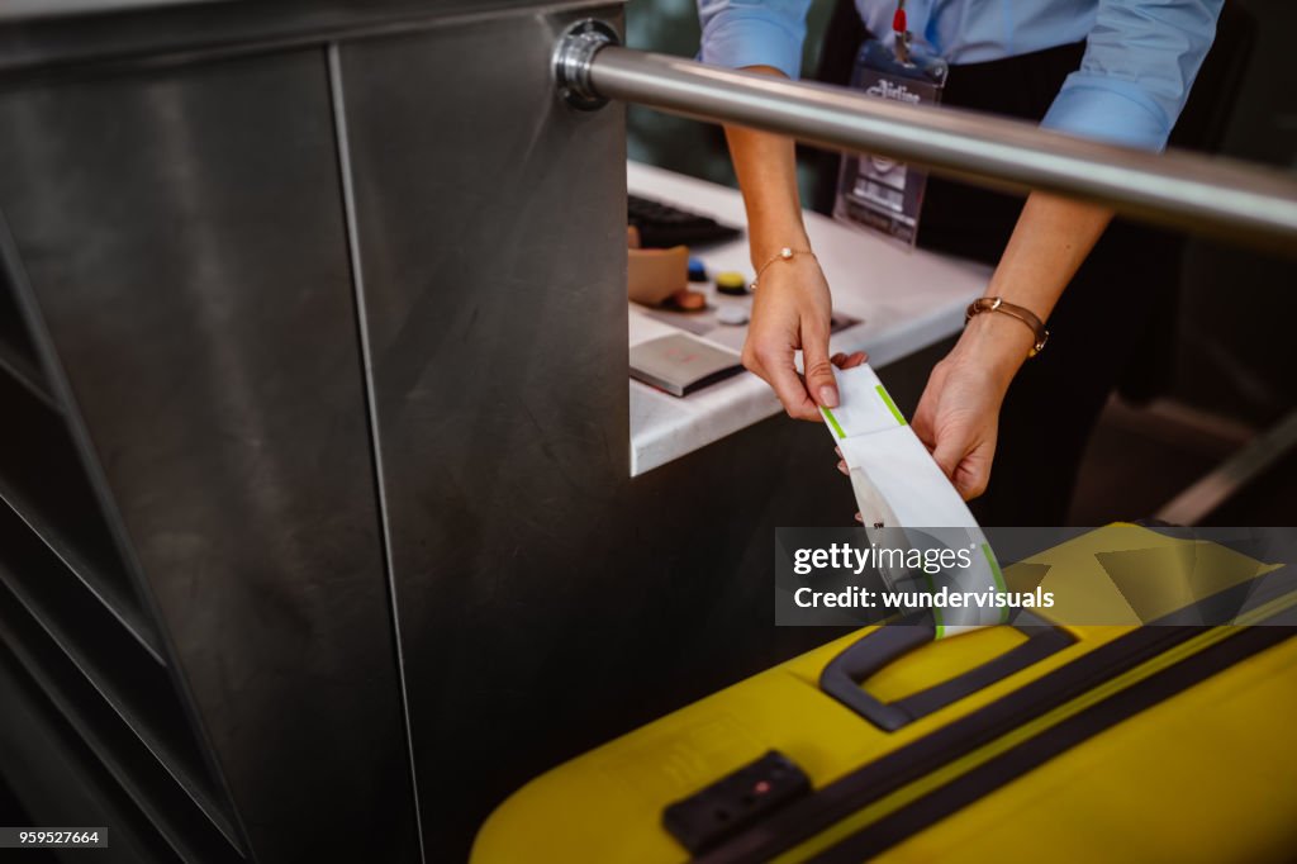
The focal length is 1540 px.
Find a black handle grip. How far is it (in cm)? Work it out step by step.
Position in the image: (939, 694)
Edge pixels: (822, 689), (1074, 640)
Span in the image = sqrt((1074 - 822)^2 + (689 - 640)^2) = 257 px
Actual span: about 17.4 cm
Distance = focal length * actual span / span in the image = 1540 * 17.4 / 257 = 104.3 cm
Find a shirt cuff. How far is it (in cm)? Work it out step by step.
Position in the image: (1108, 113)
Edge pixels: (1055, 99), (1170, 127)
Span in the image = sqrt((1170 - 1055)^2 + (127 - 99)^2) = 118 px
Actual span: about 8.8 cm
Distance = focal length * actual span / span in the image = 1540 * 8.8 / 118 = 114.8 cm
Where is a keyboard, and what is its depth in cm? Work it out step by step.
Position in the image: (673, 224)
Edge pixels: (627, 214), (737, 236)
Span in the image = sqrt((737 - 627)^2 + (236 - 214)^2) = 112 px
Actual span: about 10.8 cm
Distance = focal length * actual span / span in the image = 1540 * 10.8 / 112 = 148.5 cm
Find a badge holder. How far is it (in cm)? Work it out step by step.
Position in the image: (882, 175)
Edge pixels: (877, 229), (903, 12)
Span in the image = sqrt((903 - 877)^2 + (229 - 12)^2) = 219 px
Actual span: about 19.9 cm
Distance = focal length * actual span / span in the image = 1540 * 19.9 / 219 = 139.9 cm
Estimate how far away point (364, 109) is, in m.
0.891
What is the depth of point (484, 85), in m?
0.936
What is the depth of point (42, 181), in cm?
81.3
